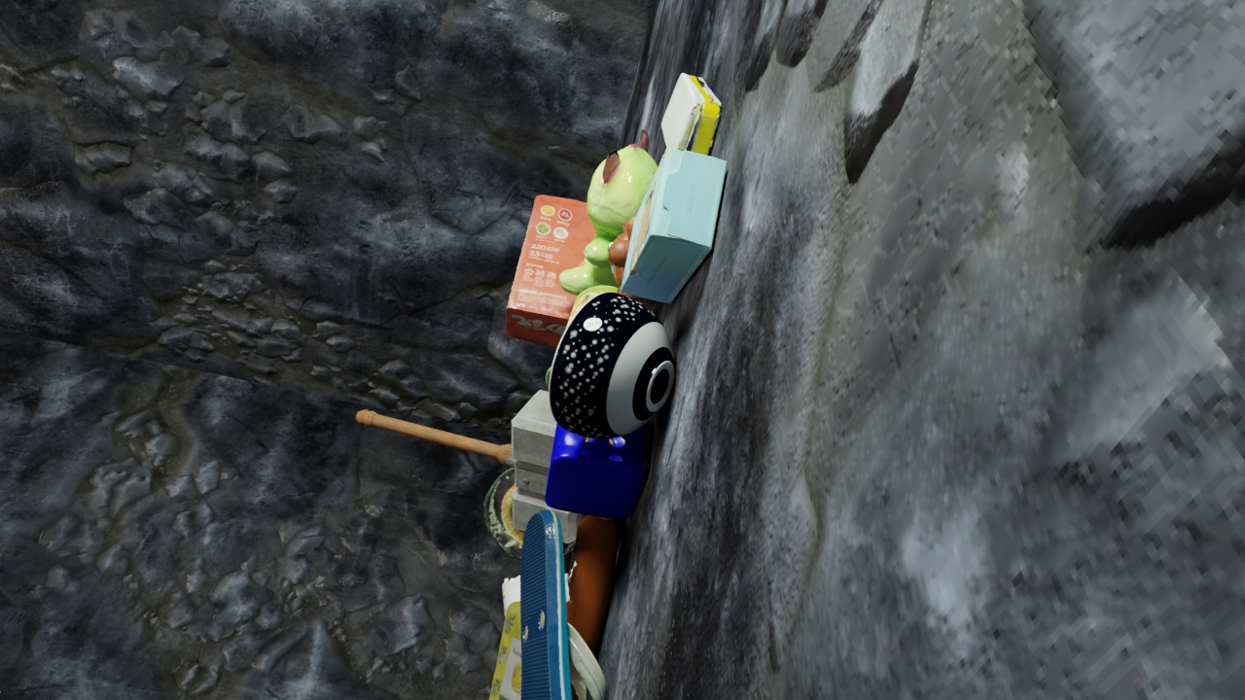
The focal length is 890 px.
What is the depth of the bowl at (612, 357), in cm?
71.7
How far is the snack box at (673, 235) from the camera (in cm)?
75.3
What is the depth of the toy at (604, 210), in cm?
111.6
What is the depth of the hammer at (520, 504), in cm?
110.2
